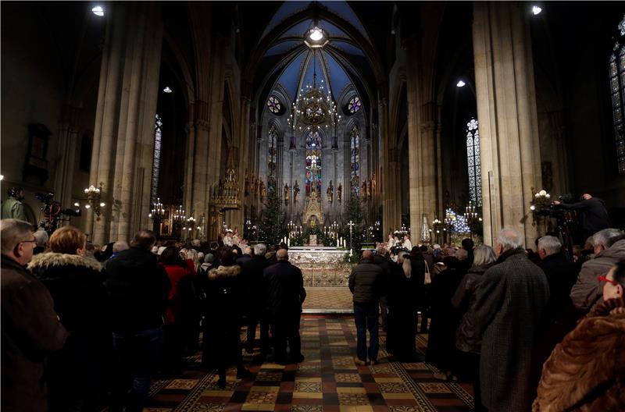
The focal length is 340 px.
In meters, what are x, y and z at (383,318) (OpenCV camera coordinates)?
(1.50, 2.40, 7.22)

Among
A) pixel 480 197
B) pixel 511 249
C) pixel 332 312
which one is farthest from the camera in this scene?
pixel 480 197

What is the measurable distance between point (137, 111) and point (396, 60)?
769 inches

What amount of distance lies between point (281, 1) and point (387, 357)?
2843cm

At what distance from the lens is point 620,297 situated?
1.32 m

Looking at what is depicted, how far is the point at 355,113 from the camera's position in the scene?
37375mm

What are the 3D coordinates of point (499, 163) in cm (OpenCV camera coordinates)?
(519, -118, 945)

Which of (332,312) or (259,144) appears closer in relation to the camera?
(332,312)

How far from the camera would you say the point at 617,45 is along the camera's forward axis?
1462cm

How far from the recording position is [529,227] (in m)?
8.84

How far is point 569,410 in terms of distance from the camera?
3.84ft

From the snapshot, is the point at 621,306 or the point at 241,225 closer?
the point at 621,306

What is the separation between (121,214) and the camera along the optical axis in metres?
9.44

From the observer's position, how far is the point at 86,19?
16469 millimetres

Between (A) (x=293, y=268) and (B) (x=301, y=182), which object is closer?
(A) (x=293, y=268)

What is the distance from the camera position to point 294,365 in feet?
17.0

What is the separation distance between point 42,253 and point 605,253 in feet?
13.9

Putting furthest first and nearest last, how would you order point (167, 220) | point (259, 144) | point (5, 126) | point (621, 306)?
1. point (259, 144)
2. point (167, 220)
3. point (5, 126)
4. point (621, 306)

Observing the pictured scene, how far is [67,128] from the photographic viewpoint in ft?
54.7

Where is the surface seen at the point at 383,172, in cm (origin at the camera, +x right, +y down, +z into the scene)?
(534, -257, 2572)

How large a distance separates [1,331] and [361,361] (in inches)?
179

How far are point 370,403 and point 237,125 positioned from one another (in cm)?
2361

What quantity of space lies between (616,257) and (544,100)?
19.3m
